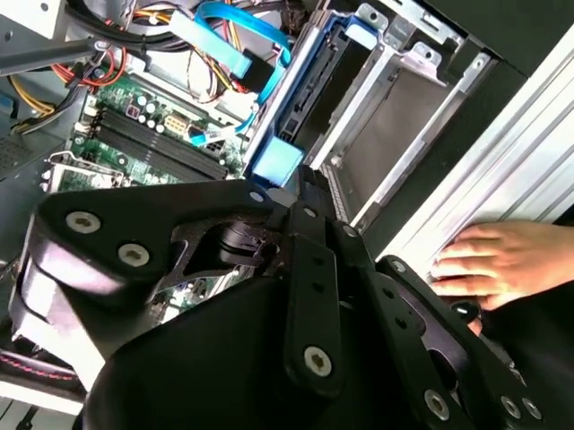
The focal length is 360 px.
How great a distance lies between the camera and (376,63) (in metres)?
0.19

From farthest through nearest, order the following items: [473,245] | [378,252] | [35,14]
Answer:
[473,245] > [378,252] > [35,14]

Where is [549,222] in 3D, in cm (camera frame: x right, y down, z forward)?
(31.7, 1.1, 42.2)

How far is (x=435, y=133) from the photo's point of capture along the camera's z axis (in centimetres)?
19.5

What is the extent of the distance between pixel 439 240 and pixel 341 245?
357 millimetres

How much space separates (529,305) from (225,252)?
57.5 centimetres

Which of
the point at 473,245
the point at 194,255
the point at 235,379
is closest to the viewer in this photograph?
the point at 235,379

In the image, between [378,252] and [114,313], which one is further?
[378,252]

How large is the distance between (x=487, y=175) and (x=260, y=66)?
1.121ft

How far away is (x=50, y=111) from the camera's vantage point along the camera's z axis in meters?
0.31

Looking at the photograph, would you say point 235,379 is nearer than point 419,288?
Yes

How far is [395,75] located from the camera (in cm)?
33.3

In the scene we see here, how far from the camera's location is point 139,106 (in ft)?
1.09

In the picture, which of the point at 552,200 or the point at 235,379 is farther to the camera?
the point at 552,200

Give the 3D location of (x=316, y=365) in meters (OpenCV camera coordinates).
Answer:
(0.005, 0.028, 0.064)

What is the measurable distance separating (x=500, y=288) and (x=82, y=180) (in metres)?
0.47

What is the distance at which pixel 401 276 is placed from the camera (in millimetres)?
117

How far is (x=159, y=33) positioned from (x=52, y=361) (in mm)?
291

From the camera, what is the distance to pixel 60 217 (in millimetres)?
70

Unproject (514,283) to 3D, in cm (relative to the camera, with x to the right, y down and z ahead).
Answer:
(25.0, 7.7, 38.5)

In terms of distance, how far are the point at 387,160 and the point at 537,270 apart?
0.24 meters

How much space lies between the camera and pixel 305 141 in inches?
8.34

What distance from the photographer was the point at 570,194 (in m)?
0.40
